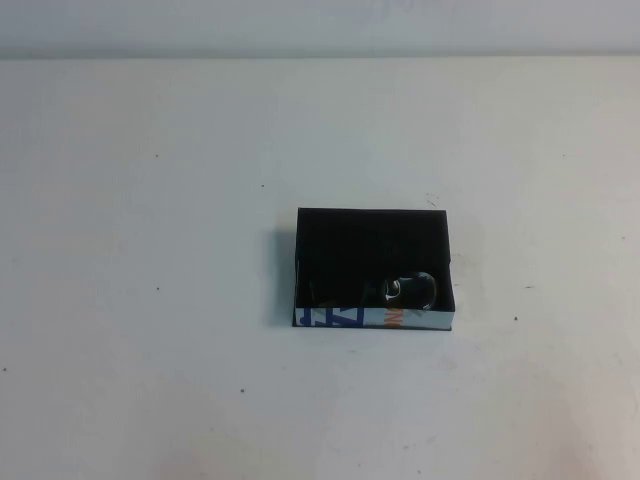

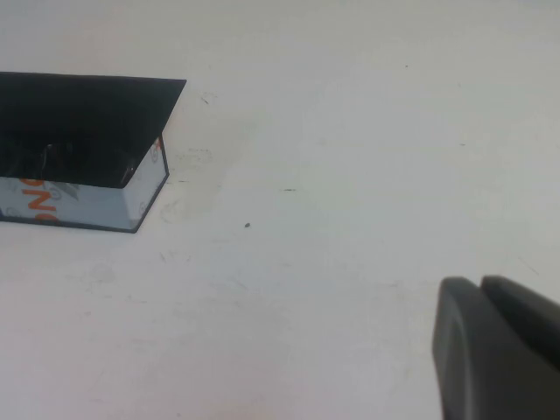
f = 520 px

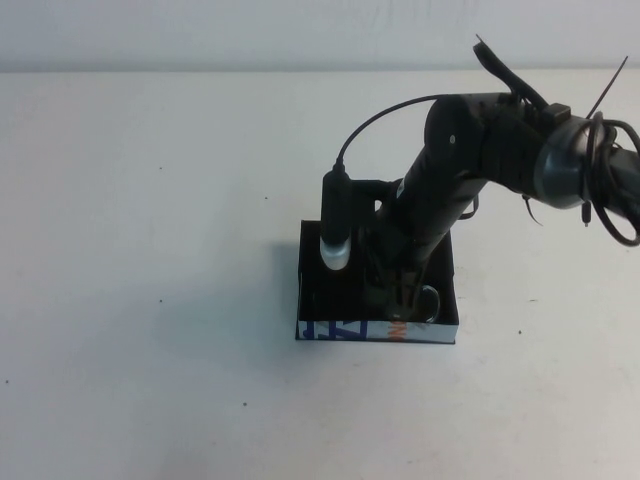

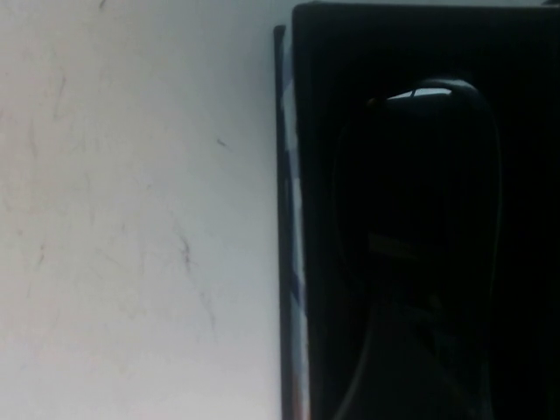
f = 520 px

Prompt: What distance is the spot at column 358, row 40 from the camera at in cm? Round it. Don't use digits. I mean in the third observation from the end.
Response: Fifty-seven centimetres

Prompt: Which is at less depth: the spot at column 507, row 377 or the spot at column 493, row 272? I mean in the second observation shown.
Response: The spot at column 507, row 377

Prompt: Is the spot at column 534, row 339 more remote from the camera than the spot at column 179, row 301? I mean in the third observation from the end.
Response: No

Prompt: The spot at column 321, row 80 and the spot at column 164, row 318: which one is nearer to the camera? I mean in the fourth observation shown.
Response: The spot at column 321, row 80

